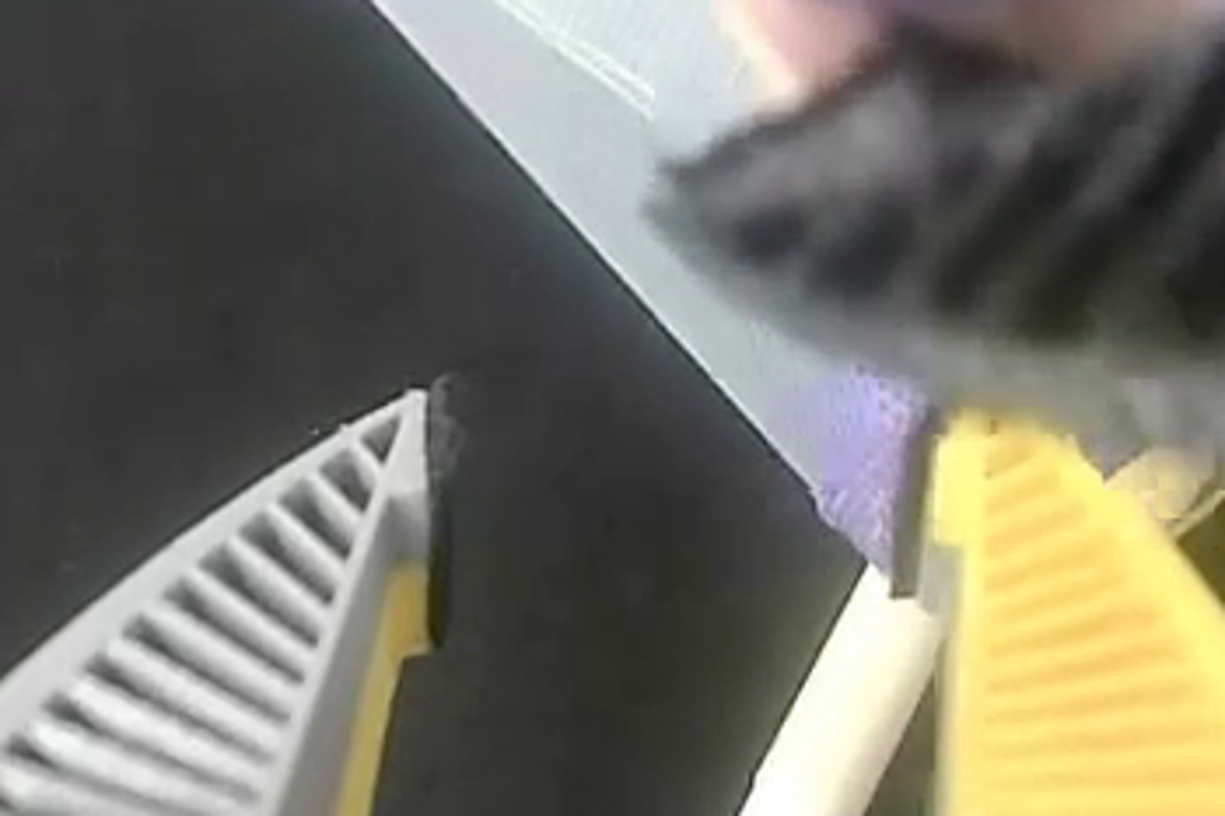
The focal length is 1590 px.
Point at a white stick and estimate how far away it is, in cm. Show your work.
Pixel: (820, 772)
Edges: (771, 741), (873, 794)
Span in the image = sqrt((873 - 771)^2 + (794 - 741)^2) = 115 px
Physical span: about 1.3 cm
Distance from the camera = focal length * physical span / span in the image = 1590 * 1.3 / 115 = 18.0 cm
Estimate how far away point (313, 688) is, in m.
0.098
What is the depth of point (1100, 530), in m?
0.108
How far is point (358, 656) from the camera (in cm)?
10.7
